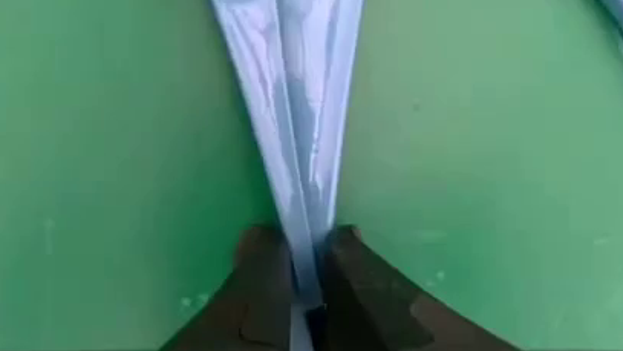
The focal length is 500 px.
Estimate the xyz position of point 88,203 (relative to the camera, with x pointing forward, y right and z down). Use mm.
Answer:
(87, -41, 5)

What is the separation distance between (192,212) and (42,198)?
2.8 centimetres

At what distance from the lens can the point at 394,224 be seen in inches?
3.88

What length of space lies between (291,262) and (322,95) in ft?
0.103

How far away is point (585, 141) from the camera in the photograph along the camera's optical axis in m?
0.104

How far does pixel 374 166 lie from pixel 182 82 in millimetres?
39

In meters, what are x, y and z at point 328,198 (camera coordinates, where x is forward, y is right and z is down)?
(0.095, 0.003, 0.004)

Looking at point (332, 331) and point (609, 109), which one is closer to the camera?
point (332, 331)

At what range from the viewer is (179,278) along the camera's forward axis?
0.303ft

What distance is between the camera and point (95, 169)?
0.087m

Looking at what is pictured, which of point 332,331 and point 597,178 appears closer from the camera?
point 332,331

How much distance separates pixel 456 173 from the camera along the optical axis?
0.328 ft

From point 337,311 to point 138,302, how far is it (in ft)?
0.126

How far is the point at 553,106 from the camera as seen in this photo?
102 mm

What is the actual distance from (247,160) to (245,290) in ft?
0.090

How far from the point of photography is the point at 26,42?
0.083m

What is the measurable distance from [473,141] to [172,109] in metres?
0.058

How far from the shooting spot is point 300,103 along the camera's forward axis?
0.306 feet

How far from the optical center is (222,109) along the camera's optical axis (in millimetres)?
91

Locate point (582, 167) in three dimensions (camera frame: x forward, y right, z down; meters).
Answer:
(0.105, 0.053, -0.002)
